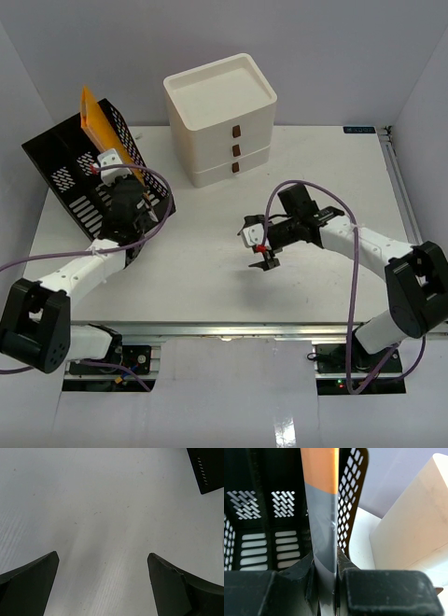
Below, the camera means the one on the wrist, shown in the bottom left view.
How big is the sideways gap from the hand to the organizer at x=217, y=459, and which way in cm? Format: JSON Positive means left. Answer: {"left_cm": -18.9}
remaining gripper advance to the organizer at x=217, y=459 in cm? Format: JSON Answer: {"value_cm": 20.0}
